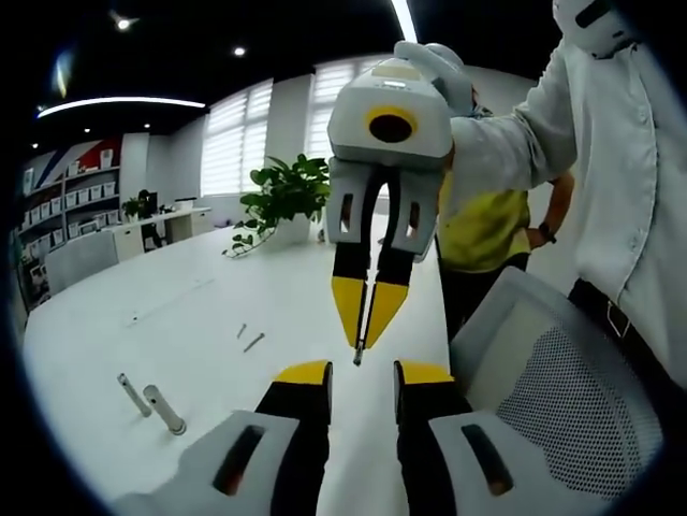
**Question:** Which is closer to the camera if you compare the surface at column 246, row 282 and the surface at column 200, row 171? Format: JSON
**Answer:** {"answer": "surface at column 246, row 282"}

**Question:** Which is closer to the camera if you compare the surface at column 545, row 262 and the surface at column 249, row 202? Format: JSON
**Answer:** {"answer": "surface at column 249, row 202"}

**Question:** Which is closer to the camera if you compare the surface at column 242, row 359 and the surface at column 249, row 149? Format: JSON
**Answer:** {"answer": "surface at column 242, row 359"}

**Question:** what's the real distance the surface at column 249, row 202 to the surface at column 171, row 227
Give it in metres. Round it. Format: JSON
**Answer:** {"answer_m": 3.2}

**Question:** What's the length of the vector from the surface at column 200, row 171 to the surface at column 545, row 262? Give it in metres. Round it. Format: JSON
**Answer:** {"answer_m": 5.4}

